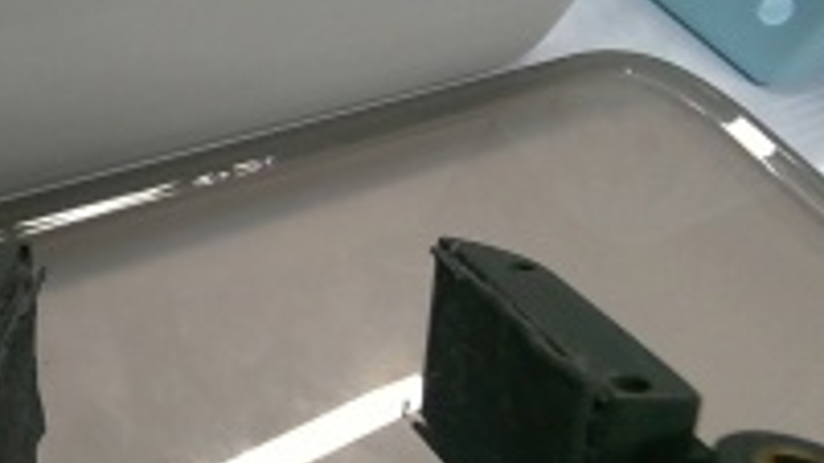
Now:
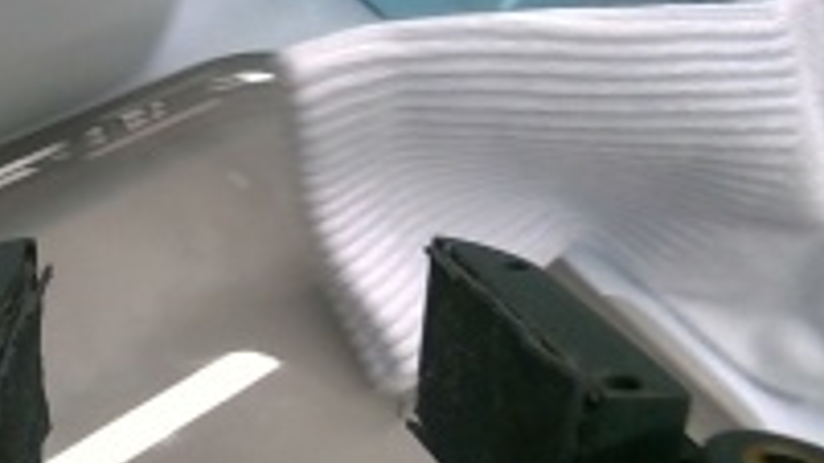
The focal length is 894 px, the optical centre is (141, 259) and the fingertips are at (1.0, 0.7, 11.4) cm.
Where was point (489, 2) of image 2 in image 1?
[822, 34]
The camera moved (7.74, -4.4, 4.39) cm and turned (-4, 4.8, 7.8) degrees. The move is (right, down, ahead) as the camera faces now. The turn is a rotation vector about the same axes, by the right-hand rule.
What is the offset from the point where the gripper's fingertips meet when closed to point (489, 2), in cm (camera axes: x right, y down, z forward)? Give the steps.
Match in image 1: (822, 34)
Lens distortion: small
With the camera's turn undone = (822, 34) rotated by (4, -4.8, -7.8) degrees = (686, -102)
Shift in x = 686 - 489 = 197 px
Pixels from centre = 686 - 141 = 545 px
Depth = (focal length · move right - pixels from centre · move ahead) / shift = (894 · 7.74 - 545 · 4.39) / 197 = (6919.56 - 2392.55) / 197 = 4527.01 / 197 = 23.0 cm
Right of the camera = (x - centre x) · depth / focal length = (489 - 141) · 23.0 / 894 = 9.0 cm
Down from the camera = (y - centre y) · depth / focal length = (2 - 259) · 23.0 / 894 = -6.6 cm
From the fingertips = (right, down, depth) - fingertips = (9.0, -6.6, 23.0) - (1.0, 0.7, 11.4) = (8.0, -7.3, 11.6) cm
Is that point where the fingertips would close? no
